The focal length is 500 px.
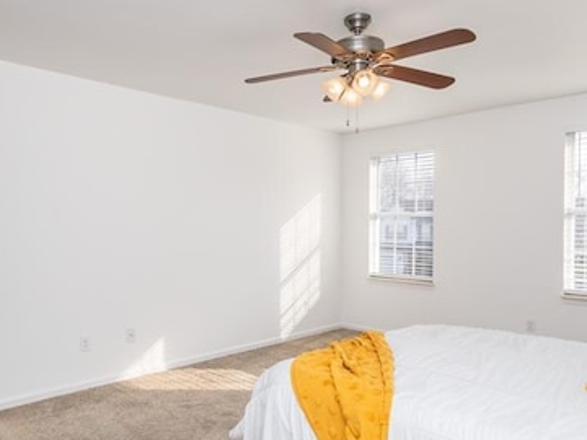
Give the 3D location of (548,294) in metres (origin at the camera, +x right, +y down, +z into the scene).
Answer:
(2.24, 0.66, 4.66)

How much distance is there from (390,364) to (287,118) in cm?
339

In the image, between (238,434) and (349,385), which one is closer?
(349,385)

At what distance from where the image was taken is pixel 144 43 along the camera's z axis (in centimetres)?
307

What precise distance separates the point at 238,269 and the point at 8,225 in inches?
86.1

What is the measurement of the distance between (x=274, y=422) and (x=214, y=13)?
208 centimetres

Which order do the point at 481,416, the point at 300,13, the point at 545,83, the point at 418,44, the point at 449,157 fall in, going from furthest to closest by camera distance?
the point at 449,157 > the point at 545,83 > the point at 300,13 > the point at 418,44 > the point at 481,416

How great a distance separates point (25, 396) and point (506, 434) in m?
3.19

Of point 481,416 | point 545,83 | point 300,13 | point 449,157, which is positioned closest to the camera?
point 481,416

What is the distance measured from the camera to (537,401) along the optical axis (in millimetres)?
1939

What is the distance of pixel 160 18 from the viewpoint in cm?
272

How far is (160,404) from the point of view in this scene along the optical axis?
11.3ft

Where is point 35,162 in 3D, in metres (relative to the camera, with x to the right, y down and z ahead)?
(-1.89, -0.42, 3.52)

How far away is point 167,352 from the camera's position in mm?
4331

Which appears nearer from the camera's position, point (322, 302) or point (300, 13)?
point (300, 13)

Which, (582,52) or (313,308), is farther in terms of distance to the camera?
(313,308)

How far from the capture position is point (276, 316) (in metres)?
5.34

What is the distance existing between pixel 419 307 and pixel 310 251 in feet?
4.28

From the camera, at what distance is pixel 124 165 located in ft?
13.3

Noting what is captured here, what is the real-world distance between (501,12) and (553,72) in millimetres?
1357

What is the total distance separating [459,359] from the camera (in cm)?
252

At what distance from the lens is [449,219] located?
5269mm

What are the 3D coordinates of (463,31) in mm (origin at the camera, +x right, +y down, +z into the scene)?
(685, -766, 2137)
